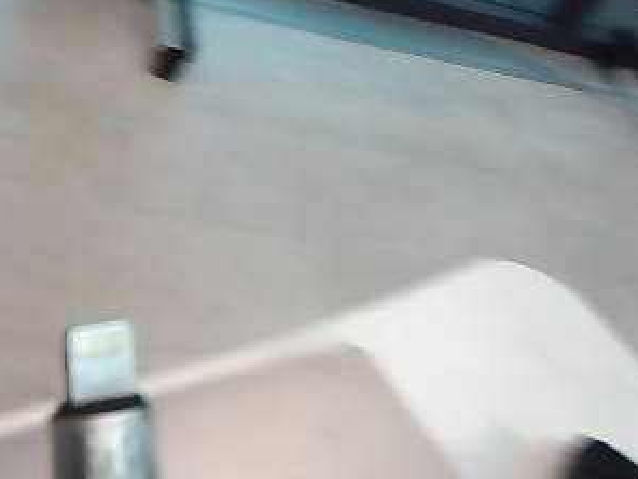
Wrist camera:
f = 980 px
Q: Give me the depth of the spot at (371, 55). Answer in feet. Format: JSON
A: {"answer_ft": 7.5}
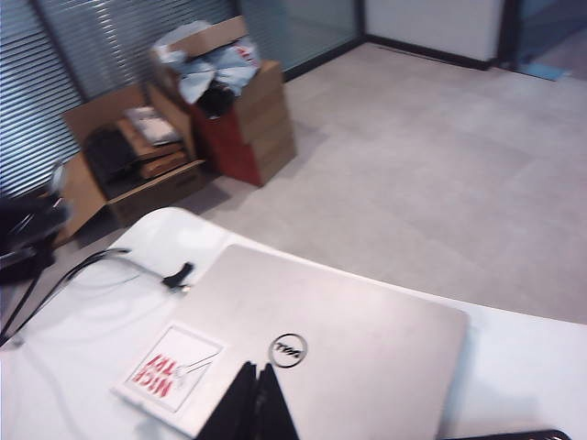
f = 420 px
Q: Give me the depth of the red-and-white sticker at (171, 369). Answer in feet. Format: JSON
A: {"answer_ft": 1.5}
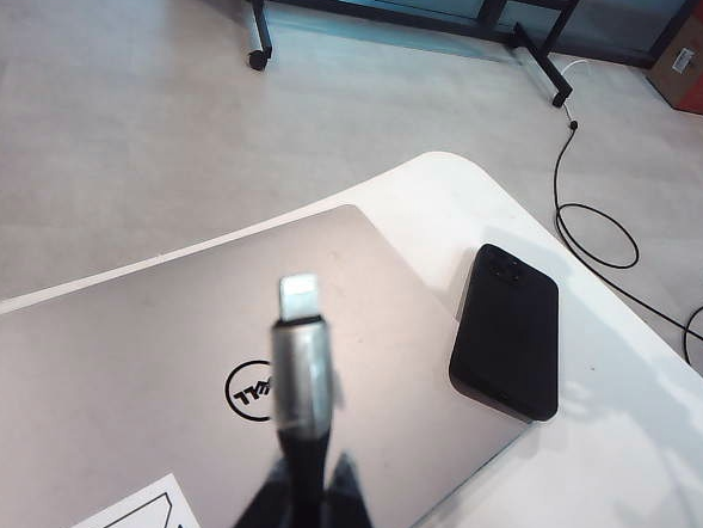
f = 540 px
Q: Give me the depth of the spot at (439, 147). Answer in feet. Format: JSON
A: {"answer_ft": 6.0}
